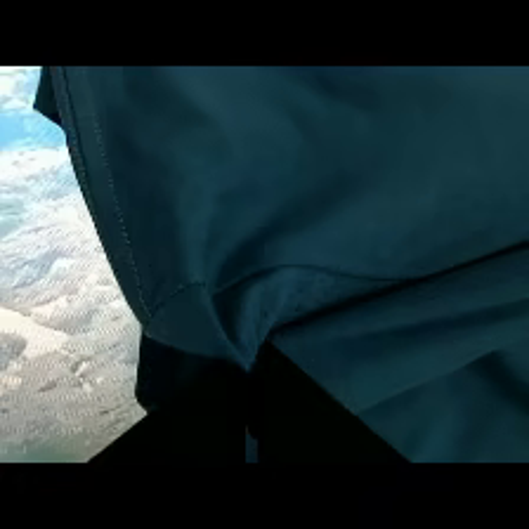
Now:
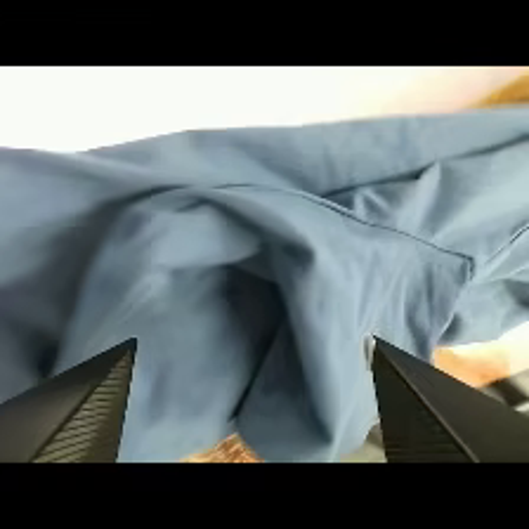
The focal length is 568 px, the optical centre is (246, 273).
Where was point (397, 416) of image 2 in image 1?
on the gripper
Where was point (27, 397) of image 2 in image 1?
on the gripper
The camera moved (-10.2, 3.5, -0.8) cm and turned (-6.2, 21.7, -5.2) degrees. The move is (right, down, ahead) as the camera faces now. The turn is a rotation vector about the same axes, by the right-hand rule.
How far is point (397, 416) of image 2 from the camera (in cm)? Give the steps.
In image 1: it moves with the camera, so can't triangulate
Estimated depth ≈ 12.4 cm
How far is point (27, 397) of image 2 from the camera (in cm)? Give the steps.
In image 1: it moves with the camera, so can't triangulate
Estimated depth ≈ 12.5 cm
